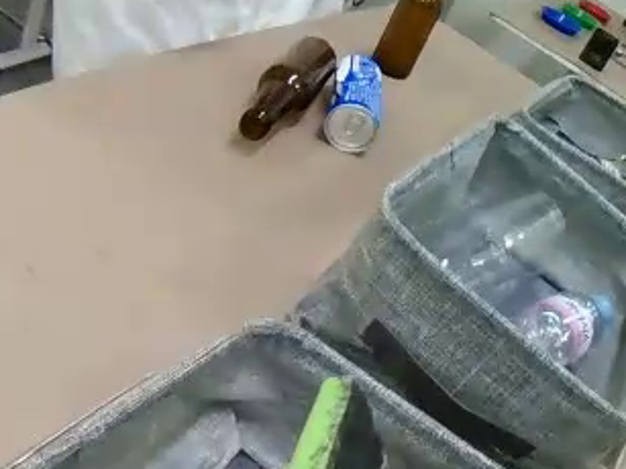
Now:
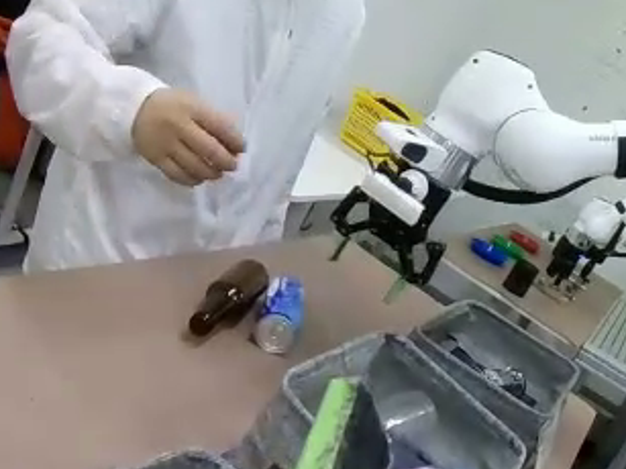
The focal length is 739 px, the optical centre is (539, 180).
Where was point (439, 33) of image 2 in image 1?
out of view
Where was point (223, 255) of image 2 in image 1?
[277, 35]
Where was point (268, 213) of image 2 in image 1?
out of view
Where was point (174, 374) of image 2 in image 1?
[224, 196]
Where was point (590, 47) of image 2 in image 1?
out of view
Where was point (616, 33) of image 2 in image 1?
out of view
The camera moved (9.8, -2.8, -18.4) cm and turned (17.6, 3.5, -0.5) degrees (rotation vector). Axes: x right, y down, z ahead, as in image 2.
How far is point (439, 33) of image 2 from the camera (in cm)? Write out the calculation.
In image 1: out of view, so can't triangulate
Estimated depth ≈ 339.2 cm
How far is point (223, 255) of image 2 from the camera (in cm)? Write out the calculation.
In image 1: (277, 35)
Lens distortion: too large to triangulate
Estimated depth ≈ 100.7 cm
